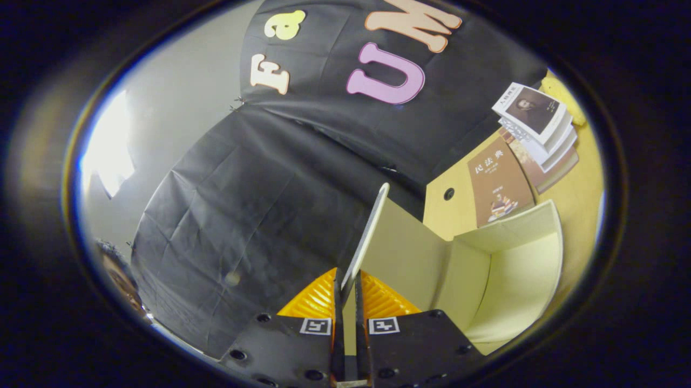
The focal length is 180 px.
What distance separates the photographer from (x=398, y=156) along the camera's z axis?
2.917 feet

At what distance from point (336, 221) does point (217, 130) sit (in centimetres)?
97.3

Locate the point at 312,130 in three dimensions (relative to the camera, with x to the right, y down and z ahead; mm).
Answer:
(-207, -450, 893)

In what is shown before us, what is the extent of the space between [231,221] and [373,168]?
0.723 metres

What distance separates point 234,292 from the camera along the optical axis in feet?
1.644

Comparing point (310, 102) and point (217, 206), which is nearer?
point (217, 206)

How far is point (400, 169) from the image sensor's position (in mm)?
906

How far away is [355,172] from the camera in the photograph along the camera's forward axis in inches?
33.30

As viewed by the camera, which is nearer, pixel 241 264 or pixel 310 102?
pixel 241 264

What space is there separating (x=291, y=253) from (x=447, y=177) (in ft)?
2.370

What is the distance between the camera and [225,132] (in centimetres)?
79.2

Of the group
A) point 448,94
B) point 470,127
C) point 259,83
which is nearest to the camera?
point 448,94

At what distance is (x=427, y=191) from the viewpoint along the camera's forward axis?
2.512 feet

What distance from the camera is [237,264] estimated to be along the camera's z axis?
0.557 metres

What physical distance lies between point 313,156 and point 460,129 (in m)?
0.723

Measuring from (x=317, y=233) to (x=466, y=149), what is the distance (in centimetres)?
82.3

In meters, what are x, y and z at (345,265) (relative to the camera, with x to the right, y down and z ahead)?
(-0.018, 0.292, 0.658)

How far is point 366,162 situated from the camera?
0.889 meters

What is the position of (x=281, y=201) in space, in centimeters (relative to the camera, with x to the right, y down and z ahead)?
(-28.8, 0.4, 71.1)

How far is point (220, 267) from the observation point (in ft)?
1.727

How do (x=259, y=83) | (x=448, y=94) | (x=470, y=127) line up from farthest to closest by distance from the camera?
(x=259, y=83) > (x=470, y=127) > (x=448, y=94)

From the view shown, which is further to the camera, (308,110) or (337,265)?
(308,110)

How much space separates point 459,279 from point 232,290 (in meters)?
0.752
